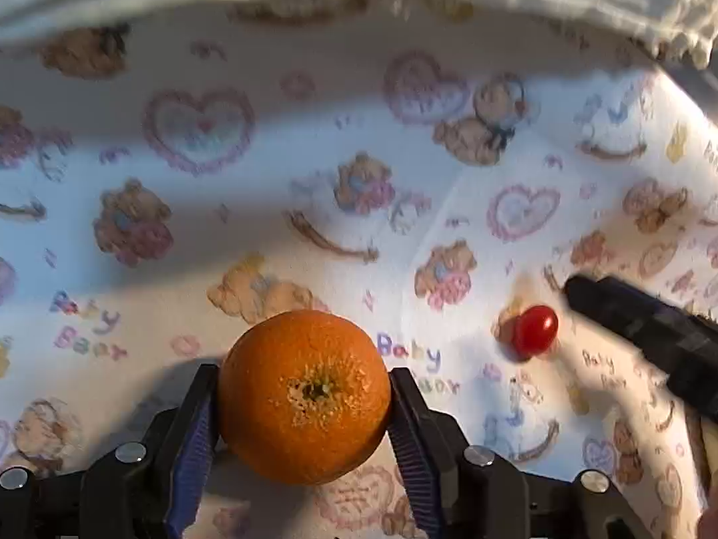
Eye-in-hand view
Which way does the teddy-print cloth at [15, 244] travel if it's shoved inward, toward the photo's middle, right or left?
Right
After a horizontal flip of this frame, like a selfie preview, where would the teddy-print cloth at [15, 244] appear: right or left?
Right
